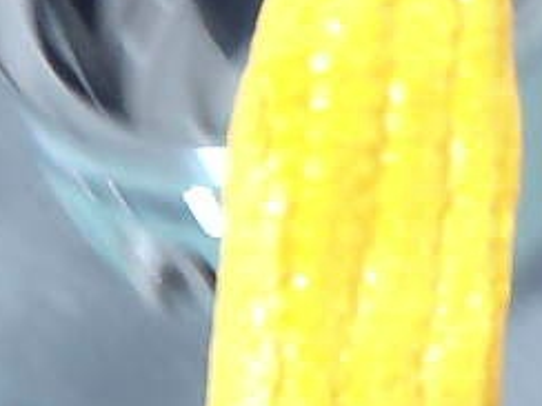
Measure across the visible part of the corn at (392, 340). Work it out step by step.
Real size ~ 3.3 cm
Endpoints: (213, 328), (501, 348)
Size in pixels = sqrt((501 - 213)**2 + (348 - 328)**2) = 289 px
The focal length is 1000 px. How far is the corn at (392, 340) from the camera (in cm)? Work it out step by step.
Distance = focal length * real size / size in pixels = 1000 * 3.3 / 289 = 11.4 cm
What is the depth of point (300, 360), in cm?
11.0
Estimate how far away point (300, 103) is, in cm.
11.5
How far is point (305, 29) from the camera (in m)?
0.12
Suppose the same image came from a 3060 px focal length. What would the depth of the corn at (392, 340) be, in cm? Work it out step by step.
Distance = focal length * real size / size in pixels = 3060 * 3.3 / 289 = 34.9 cm
